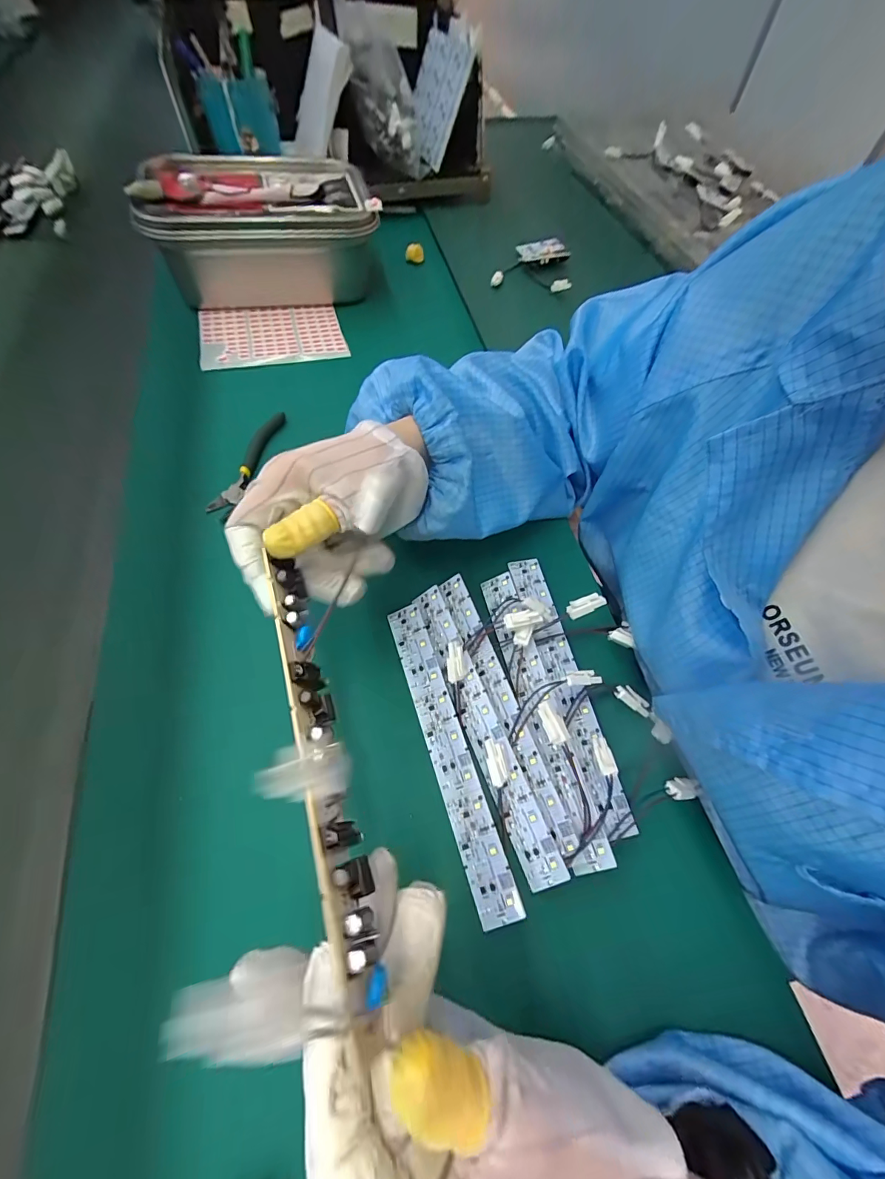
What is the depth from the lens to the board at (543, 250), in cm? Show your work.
Edge pixels: (517, 260), (568, 249)
Physical size across the view ≈ 6.8 cm
Size in pixels = √((568 - 517)² + (260 - 249)²) = 52 px
Focal length ≈ 430 px
Depth = focal length · physical size / size in pixels = 430 · 6.8 / 52 = 56.2 cm
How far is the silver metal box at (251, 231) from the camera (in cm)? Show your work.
Edge pixels: (133, 223), (379, 223)
Physical size across the view ≈ 28.0 cm
Size in pixels = 379 - 133 = 246 px
Depth = focal length · physical size / size in pixels = 430 · 28.0 / 246 = 48.9 cm
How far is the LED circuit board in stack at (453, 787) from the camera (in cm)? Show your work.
Edge pixels: (400, 608), (505, 927)
Physical size across the view ≈ 20.9 cm
Size in pixels = √((505 - 400)² + (927 - 608)²) = 336 px
Depth = focal length · physical size / size in pixels = 430 · 20.9 / 336 = 26.7 cm
